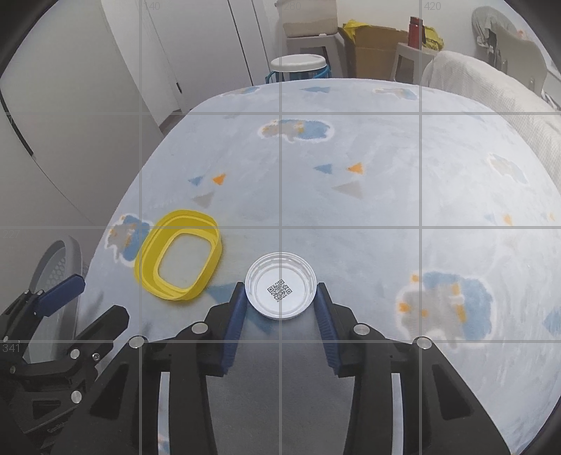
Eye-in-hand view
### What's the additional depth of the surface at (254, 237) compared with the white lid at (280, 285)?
3.6 cm

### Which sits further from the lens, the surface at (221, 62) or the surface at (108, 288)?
the surface at (221, 62)

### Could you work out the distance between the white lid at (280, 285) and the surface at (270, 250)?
3.5 cm

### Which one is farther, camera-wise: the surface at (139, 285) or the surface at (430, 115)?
the surface at (430, 115)

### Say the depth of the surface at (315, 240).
15.0 cm

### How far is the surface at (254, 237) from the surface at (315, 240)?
4.6 cm

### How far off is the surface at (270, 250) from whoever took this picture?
15.2 cm

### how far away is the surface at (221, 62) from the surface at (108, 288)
175.4 cm

